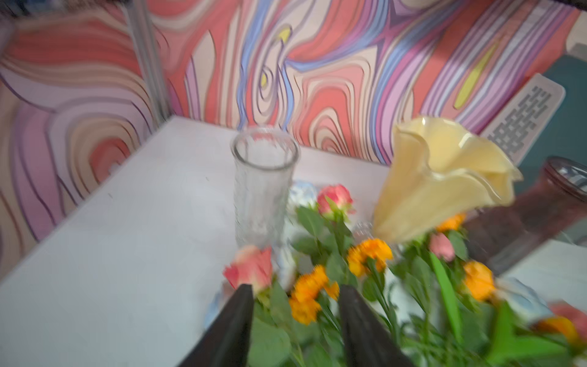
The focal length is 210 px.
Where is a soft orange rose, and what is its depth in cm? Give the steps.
Position in the image: (249, 269)
Edge pixels: (228, 266), (272, 273)
Size in the image = √((272 - 228)² + (273 - 266)²) = 45 px
Real size ≈ 5.5 cm
Depth = focal length × real size / size in the image = 210 × 5.5 / 45 = 25.7 cm
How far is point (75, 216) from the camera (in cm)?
33.9
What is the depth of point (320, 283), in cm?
26.9
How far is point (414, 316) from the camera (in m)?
0.323
